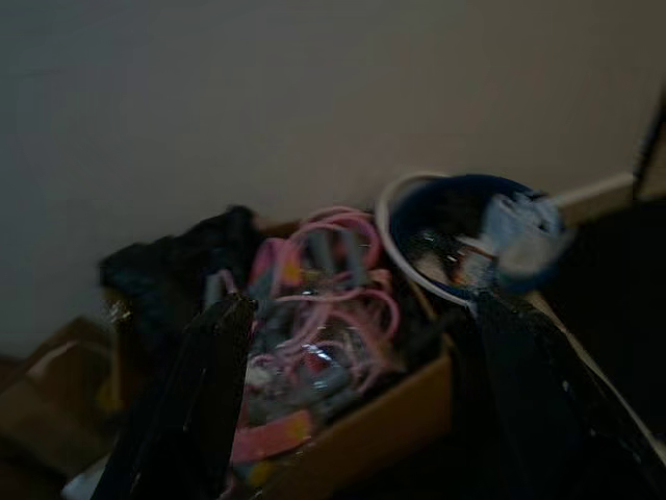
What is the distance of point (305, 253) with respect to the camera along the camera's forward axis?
73.3cm

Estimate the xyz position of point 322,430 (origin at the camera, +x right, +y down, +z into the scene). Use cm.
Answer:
(-2.1, 25.7, 60.1)

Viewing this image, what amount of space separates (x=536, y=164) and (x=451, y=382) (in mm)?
544

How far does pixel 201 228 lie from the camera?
80.8 centimetres

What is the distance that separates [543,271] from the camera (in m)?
0.71

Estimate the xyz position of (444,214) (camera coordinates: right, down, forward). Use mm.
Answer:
(211, -67, 838)

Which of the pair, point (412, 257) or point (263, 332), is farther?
point (412, 257)

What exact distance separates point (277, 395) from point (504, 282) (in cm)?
42.3

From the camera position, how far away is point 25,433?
2.557ft

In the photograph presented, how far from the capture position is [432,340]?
631 millimetres

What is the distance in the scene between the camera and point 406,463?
2.765ft

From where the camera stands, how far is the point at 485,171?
92.3 cm

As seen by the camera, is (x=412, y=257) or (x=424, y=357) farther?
(x=412, y=257)

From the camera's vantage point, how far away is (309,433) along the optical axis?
23.19 inches

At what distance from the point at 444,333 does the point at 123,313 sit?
54.4cm

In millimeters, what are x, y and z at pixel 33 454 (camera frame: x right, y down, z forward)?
(-569, 388, 804)

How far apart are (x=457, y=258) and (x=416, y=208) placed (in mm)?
130

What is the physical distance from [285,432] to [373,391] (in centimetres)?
13.7

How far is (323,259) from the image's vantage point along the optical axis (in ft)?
2.36

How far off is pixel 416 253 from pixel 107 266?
22.25 inches
